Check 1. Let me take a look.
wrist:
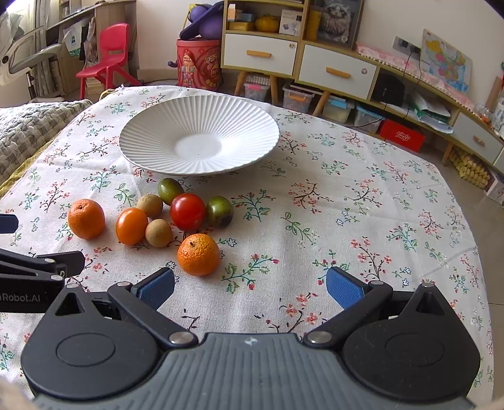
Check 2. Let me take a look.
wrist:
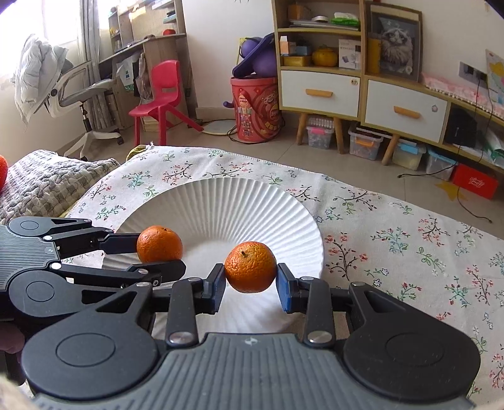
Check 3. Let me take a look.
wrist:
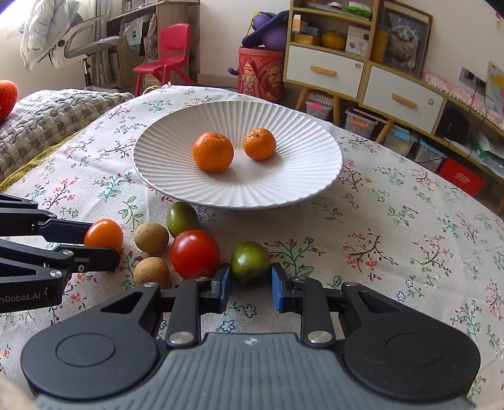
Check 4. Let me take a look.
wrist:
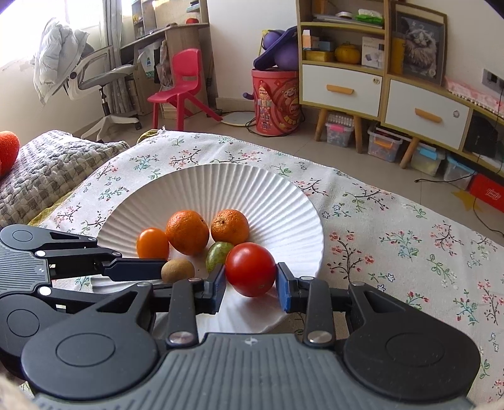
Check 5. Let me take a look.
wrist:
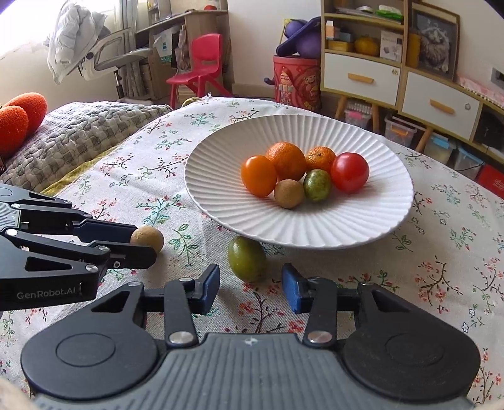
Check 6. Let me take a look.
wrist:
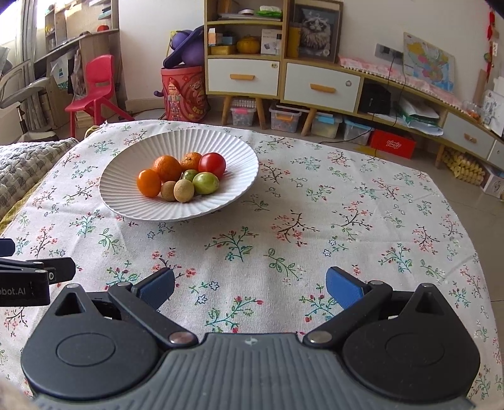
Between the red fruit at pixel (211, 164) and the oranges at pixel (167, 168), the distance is 2 in.
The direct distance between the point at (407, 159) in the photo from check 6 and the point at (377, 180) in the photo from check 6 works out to 41 in.
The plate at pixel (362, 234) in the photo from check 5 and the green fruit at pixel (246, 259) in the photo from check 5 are 3 in apart.
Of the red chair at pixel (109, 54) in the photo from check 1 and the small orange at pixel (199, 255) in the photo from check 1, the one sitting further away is the red chair.
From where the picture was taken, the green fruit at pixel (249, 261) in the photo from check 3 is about 5 in away.
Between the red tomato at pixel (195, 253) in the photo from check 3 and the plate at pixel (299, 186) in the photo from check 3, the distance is 4 in.
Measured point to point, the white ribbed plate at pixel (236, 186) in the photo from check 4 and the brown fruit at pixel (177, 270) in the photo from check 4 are 5 in apart.
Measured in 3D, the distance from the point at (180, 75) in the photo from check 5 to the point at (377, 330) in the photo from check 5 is 62 in.
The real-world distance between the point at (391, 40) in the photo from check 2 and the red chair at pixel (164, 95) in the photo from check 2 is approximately 52 in.
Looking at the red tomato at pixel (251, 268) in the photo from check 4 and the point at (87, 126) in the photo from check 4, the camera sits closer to the red tomato at pixel (251, 268) in the photo from check 4.
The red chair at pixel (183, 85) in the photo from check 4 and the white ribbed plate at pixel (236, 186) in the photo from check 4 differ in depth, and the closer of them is the white ribbed plate.
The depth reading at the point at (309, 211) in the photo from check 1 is 10 in.
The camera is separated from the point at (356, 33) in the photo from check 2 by 26 in.
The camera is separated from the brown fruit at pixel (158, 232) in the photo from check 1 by 8 in.
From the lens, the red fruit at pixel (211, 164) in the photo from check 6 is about 11 in away.
